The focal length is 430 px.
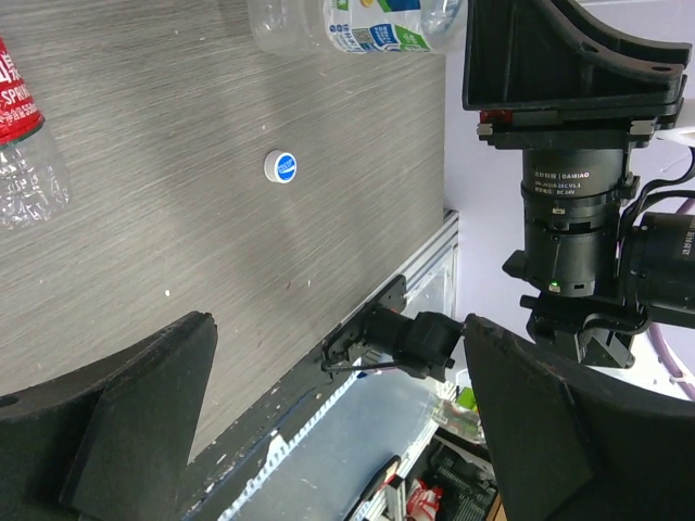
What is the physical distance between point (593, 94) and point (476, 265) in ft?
2.25

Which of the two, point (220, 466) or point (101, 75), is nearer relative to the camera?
point (101, 75)

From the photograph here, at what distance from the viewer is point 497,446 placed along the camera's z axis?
4.54 inches

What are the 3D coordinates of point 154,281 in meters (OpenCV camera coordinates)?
(-0.160, 0.015, 0.350)

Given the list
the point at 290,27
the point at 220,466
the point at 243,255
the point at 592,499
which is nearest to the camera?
the point at 592,499

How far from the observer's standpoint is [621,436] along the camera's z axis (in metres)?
0.06

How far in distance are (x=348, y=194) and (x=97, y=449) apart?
0.47 meters

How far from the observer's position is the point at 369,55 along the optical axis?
0.49m

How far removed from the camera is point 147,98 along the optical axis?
30.5 cm

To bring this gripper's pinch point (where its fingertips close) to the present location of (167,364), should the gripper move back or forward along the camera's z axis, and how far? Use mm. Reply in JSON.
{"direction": "back", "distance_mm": 42}

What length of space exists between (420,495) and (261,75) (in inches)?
164.52

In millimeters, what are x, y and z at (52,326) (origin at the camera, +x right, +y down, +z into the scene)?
(-207, 44, 295)

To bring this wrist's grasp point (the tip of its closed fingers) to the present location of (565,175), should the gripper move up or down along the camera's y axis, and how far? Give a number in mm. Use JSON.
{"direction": "up", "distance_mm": 69}

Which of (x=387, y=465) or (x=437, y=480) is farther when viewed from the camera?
(x=437, y=480)

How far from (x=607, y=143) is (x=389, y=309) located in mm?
449

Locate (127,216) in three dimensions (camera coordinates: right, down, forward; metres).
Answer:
(-0.165, -0.035, 0.317)

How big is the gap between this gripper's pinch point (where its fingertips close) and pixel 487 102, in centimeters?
16.2

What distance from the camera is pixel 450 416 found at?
1.00m

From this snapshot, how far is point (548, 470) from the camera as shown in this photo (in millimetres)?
87

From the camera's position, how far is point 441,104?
662 mm

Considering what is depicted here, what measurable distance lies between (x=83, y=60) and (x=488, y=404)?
30.5cm

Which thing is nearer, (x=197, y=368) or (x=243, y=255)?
(x=197, y=368)

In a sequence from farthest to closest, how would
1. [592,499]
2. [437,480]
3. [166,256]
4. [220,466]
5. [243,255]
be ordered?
[437,480] > [220,466] > [243,255] > [166,256] > [592,499]

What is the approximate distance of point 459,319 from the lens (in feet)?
3.19

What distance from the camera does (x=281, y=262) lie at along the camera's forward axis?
0.47 m

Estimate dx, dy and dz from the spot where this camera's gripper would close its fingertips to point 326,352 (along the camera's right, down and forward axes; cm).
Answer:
(-2.7, 10.3, 42.8)

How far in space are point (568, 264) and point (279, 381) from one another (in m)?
0.37
